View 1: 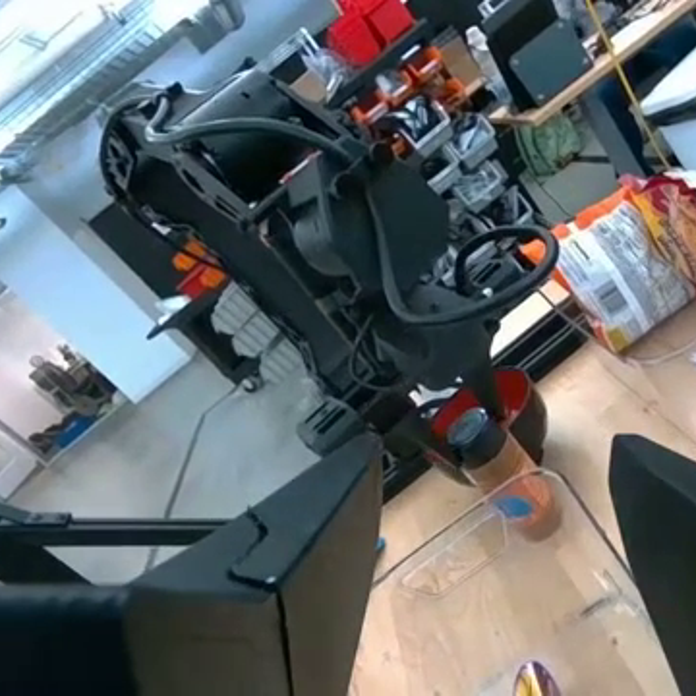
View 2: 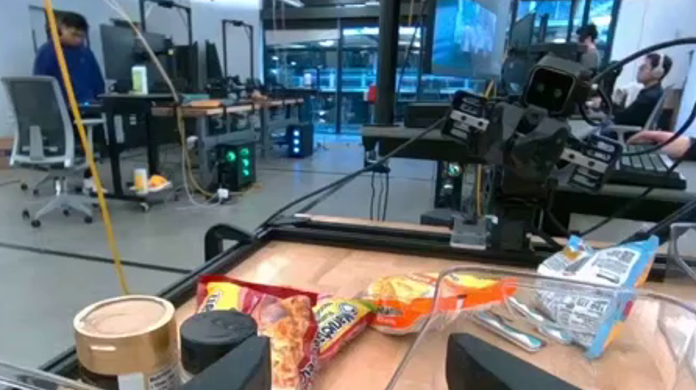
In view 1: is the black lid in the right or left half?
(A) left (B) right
B
